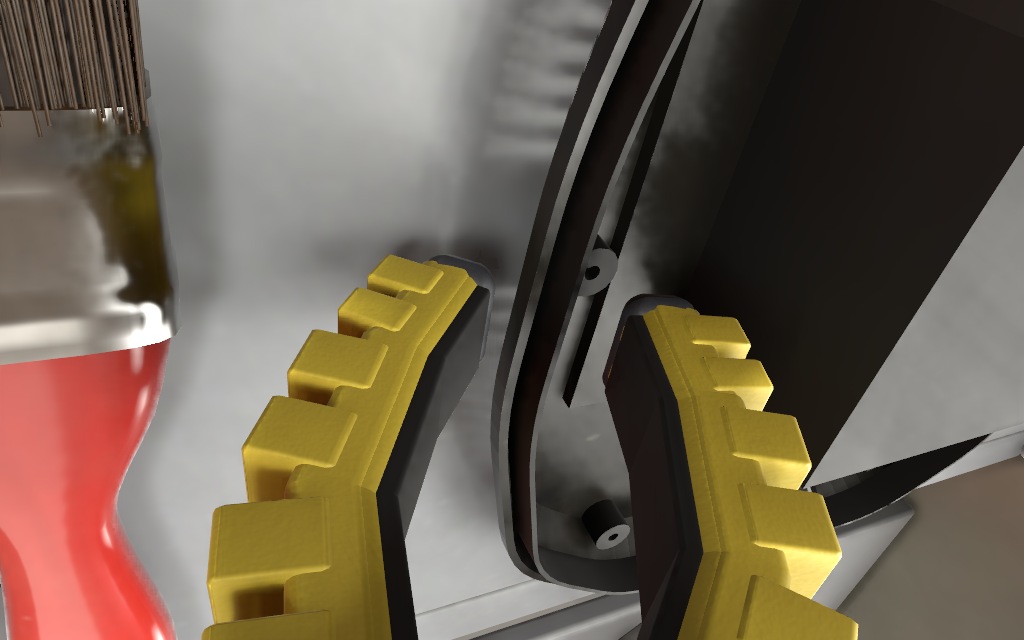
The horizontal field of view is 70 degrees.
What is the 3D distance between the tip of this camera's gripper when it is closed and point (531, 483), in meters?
0.041

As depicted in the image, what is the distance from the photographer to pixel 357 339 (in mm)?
105

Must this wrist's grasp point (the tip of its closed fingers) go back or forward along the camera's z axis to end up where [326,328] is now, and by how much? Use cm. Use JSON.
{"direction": "forward", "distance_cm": 2.0}

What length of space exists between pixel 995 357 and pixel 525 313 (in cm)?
8.8

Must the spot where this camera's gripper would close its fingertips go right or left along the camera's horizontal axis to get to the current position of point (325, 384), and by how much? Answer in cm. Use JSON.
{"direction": "left", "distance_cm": 3.1}

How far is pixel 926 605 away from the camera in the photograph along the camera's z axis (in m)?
0.436

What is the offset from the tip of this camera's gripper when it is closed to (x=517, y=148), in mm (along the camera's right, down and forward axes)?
(-5, -41, 11)

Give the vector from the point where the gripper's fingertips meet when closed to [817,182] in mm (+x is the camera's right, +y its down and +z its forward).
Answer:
(47, -34, 6)

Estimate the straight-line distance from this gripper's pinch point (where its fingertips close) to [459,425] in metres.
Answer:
0.060

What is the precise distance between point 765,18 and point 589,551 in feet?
0.499

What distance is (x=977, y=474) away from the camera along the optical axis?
15.66 inches

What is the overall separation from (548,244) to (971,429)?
0.105 meters

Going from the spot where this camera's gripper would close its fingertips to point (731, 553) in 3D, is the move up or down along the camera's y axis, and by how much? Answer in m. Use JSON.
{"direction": "down", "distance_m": 0.018}

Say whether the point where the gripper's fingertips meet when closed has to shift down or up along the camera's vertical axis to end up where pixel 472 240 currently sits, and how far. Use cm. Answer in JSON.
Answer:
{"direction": "up", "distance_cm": 2.5}

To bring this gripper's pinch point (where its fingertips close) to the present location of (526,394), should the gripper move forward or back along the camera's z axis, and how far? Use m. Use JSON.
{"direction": "forward", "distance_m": 0.021}

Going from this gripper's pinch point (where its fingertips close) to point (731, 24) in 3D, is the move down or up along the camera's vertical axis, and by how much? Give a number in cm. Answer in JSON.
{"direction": "up", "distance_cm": 5.9}

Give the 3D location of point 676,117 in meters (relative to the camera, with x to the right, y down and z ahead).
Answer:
(0.029, -0.036, 0.131)

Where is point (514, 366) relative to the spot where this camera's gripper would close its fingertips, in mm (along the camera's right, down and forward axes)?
(-5, -1, 15)

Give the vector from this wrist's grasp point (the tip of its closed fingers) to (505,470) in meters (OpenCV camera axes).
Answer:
(-0.007, 0.022, 0.035)

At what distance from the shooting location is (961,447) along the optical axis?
257 mm
